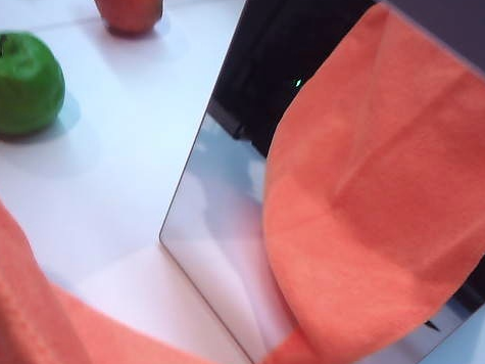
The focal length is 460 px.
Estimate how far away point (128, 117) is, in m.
0.452
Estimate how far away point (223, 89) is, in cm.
27.9
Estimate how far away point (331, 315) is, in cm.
24.7
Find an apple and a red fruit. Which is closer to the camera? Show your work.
Apple: pixel (8, 82), depth ≈ 35.9 cm
Red fruit: pixel (129, 1), depth ≈ 48.0 cm
Depths: 35.9 < 48.0
Answer: apple
